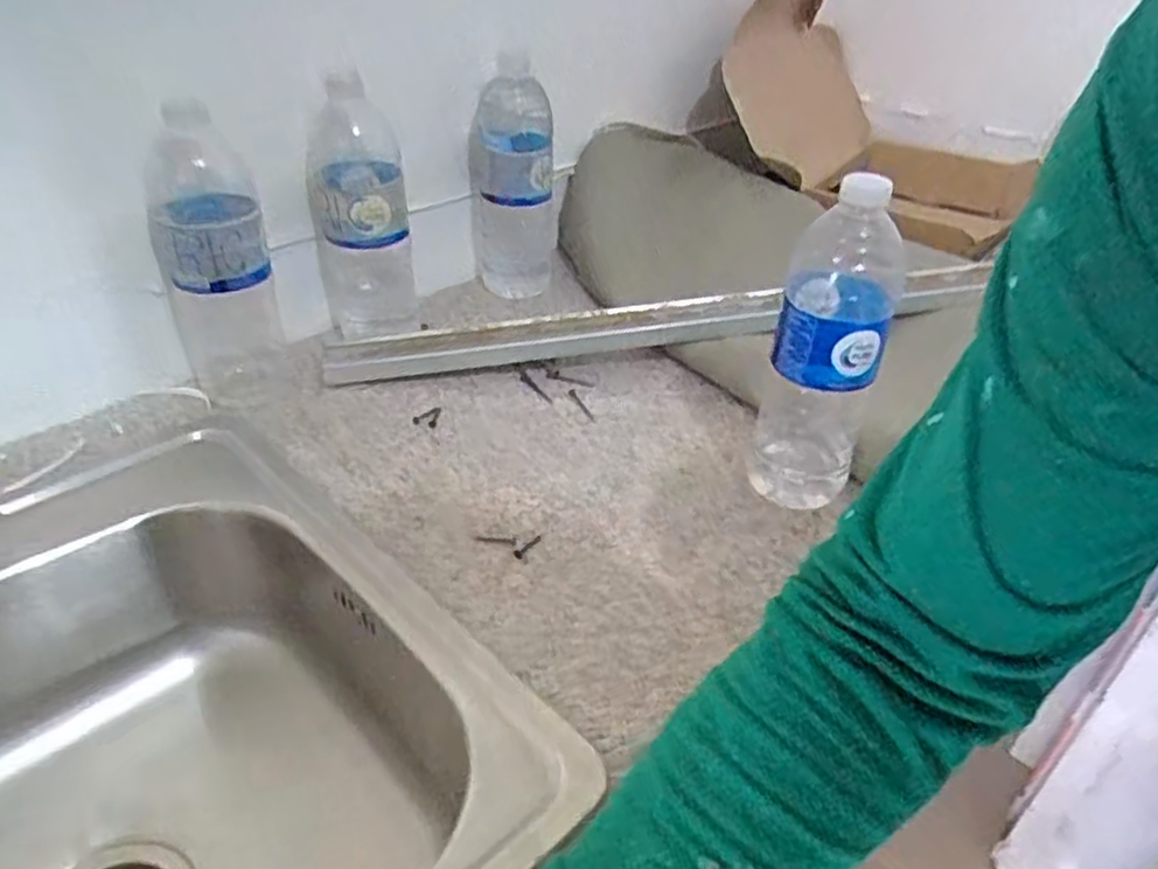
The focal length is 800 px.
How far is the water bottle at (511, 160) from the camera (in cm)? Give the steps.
Edge pixels: (508, 50), (516, 300)
Physical size: about 26.8 cm
Apparent size = sqrt((516 - 508)^2 + (300 - 50)^2) = 250 px
Depth = focal length * physical size / apparent size = 800 * 26.8 / 250 = 85.8 cm
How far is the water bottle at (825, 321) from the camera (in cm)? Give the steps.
Edge pixels: (876, 173), (780, 506)
Physical size: about 25.1 cm
Apparent size = sqrt((876 - 780)^2 + (506 - 173)^2) = 347 px
Depth = focal length * physical size / apparent size = 800 * 25.1 / 347 = 57.9 cm
